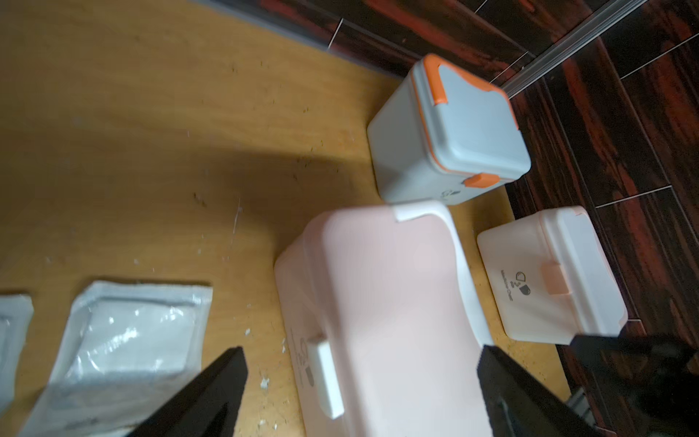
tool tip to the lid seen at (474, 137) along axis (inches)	10.6
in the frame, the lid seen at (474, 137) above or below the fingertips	above
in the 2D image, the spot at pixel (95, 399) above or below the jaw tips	below
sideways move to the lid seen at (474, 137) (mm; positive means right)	153
